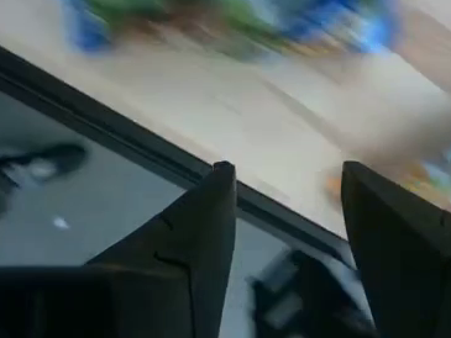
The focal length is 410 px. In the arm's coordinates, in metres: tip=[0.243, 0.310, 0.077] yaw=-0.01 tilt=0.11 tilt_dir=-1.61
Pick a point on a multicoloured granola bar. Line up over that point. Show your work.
Multicoloured granola bar: at (225, 6)
Spot straight below the gripper: (283, 71)
Gap right in the image: about -0.023 m
Gap up in the image: about 0.035 m
Image right, in the arm's axes = (cos(yaw), sin(yaw)) = (cos(-0.01), sin(-0.01)) = (1.000, -0.010)
Image up, in the arm's axes = (-sin(yaw), cos(yaw)) = (0.010, 1.000)
Move = gap right * image right + gap up * image up = -0.023 * (1.000, -0.010) + 0.035 * (0.010, 1.000) = (-0.023, 0.035) m
New position = tip + move = (0.243, 0.310) + (-0.023, 0.035) = (0.220, 0.345) m
Length of the move = sqrt((-0.023)^2 + 0.035^2) = 0.042 m
Lined up to begin with (within 0.02 m)? 0.042 >= 0.02, so no
